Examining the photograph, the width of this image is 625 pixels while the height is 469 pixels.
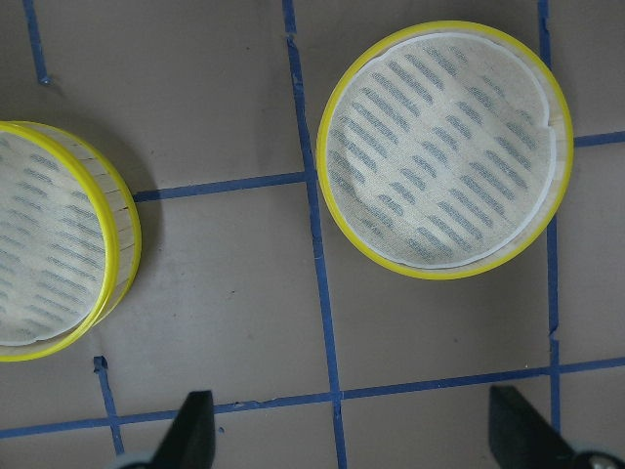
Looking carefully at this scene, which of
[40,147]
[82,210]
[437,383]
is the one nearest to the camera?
[40,147]

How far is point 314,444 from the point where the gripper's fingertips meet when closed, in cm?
38.6

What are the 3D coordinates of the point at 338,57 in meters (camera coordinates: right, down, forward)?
(0.023, -0.170, 0.431)

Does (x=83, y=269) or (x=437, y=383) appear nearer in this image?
(x=83, y=269)

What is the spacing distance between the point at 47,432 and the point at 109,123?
34.5 cm

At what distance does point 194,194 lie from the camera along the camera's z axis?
452 millimetres

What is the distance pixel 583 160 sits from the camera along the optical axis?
17.74 inches

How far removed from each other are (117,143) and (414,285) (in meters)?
0.330

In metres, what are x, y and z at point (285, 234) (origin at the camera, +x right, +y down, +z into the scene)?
(-0.029, -0.002, 0.462)

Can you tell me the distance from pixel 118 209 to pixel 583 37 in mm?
467

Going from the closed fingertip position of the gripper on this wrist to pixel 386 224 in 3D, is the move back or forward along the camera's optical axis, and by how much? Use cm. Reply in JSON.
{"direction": "forward", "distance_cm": 27.7}

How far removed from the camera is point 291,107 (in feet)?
1.440

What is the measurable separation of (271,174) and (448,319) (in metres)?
0.239

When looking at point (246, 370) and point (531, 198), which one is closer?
point (531, 198)

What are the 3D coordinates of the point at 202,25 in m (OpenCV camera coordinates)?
(-0.104, -0.196, 0.422)

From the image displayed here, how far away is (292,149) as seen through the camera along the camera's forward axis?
0.446 m

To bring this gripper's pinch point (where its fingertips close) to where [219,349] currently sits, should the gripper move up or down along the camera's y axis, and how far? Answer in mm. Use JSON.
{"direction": "down", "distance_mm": 63}

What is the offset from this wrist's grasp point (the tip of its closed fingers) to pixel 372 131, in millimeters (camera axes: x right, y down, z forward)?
(42, -155, 261)

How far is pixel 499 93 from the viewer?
16.29 inches

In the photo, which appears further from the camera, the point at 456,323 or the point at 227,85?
the point at 456,323

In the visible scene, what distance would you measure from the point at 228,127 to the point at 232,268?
0.141 meters

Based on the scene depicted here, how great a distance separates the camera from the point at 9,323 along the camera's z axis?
16.92 inches

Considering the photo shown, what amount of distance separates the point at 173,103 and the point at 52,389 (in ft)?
1.093

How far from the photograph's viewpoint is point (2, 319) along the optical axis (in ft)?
1.409

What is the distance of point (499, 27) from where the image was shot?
1.406 ft

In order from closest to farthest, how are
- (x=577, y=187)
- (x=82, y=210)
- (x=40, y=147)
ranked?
(x=40, y=147) < (x=82, y=210) < (x=577, y=187)

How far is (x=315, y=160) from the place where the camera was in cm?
44.9
